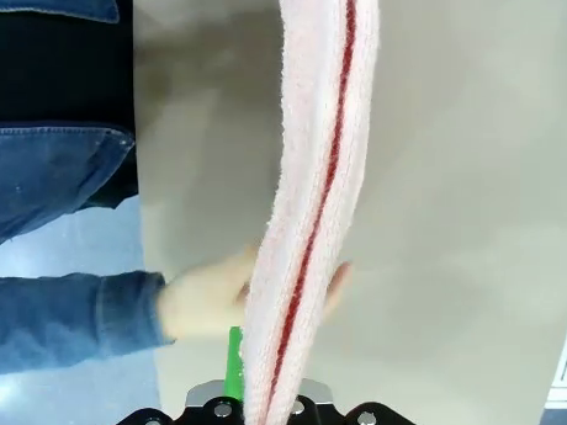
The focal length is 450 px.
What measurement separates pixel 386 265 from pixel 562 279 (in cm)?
23.5

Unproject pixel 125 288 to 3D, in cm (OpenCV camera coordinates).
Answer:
(-14.3, 6.9, 38.3)

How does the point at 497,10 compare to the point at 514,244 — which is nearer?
the point at 497,10

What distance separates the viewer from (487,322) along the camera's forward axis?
1.725ft

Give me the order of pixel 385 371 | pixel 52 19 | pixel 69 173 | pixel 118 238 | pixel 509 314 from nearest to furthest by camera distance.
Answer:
pixel 52 19, pixel 69 173, pixel 509 314, pixel 385 371, pixel 118 238

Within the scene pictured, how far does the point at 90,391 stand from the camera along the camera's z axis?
6.326ft

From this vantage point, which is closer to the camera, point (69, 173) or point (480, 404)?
point (69, 173)

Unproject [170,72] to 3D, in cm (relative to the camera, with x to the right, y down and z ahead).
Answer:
(-14.7, -18.7, 55.8)

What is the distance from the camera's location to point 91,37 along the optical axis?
0.479 meters

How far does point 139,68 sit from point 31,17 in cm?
19.7

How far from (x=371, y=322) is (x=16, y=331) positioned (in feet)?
1.384

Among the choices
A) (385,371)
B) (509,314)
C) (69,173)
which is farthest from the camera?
(385,371)

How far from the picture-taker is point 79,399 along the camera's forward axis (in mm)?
1964

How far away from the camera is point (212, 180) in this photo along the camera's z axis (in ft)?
1.885

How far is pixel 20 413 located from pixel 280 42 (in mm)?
2627

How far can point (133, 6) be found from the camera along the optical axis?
549 mm

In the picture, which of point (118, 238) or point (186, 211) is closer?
point (186, 211)

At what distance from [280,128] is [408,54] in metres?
0.178

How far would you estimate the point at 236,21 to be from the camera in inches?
20.65

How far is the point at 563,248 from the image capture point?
0.483 metres

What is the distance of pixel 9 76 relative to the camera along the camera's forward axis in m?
0.367

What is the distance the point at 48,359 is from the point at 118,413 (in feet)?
6.061

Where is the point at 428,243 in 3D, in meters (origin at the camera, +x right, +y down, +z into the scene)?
(0.177, 0.036, 0.526)
